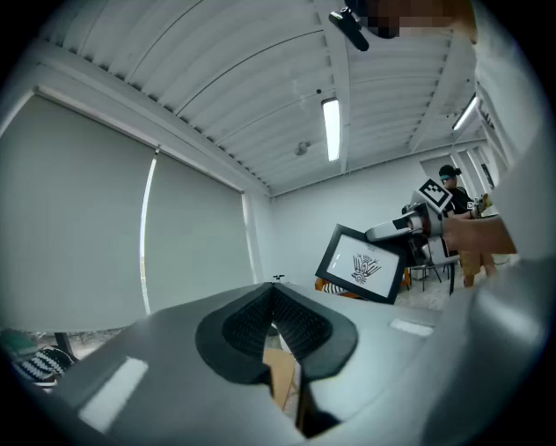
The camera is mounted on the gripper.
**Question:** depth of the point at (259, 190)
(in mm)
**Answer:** Roughly 3020 millimetres

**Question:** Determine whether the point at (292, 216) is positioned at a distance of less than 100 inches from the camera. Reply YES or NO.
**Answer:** NO

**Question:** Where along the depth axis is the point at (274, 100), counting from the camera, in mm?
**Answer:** Roughly 1260 millimetres

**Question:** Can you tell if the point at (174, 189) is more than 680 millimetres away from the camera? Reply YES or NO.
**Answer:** YES

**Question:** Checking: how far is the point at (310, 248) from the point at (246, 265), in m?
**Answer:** Roughly 1.589 metres

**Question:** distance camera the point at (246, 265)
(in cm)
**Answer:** Roughly 226.6 centimetres

